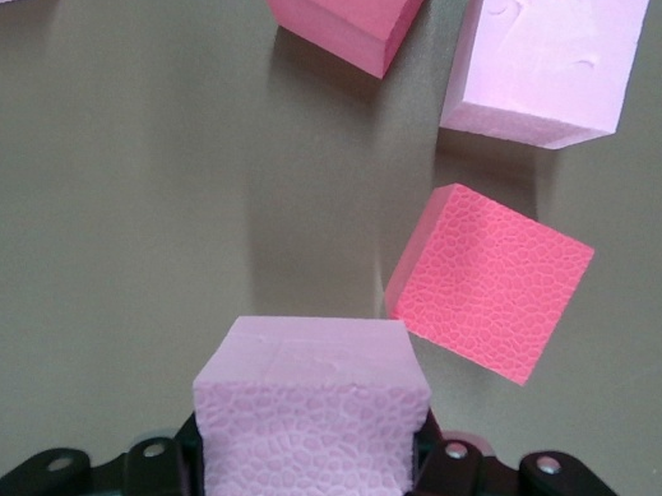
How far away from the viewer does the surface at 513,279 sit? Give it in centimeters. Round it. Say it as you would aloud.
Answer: nineteen centimetres
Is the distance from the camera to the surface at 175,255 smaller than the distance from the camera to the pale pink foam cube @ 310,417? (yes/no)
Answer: no
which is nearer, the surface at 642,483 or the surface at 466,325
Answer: the surface at 466,325
